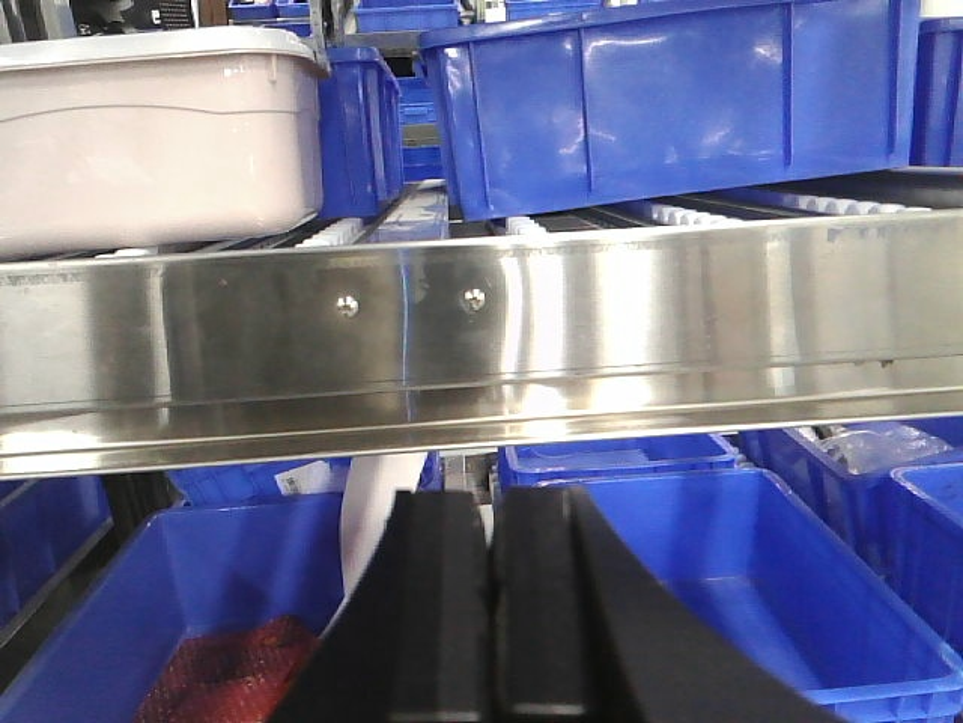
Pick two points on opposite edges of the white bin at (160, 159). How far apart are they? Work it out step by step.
Real size ~ 14.2 cm
Edge pixels: (151, 34), (167, 243)
Size in the image = sqrt((167 - 151)**2 + (243 - 34)**2) = 210 px
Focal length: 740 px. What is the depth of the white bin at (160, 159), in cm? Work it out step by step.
Distance from the camera = focal length * real size / size in the image = 740 * 14.2 / 210 = 50.0 cm
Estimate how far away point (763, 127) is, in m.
0.666
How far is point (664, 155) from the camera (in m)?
0.675
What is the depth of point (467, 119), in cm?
65.6
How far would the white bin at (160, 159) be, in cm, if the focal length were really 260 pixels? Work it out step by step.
Distance from the camera = focal length * real size / size in the image = 260 * 14.2 / 210 = 17.6 cm
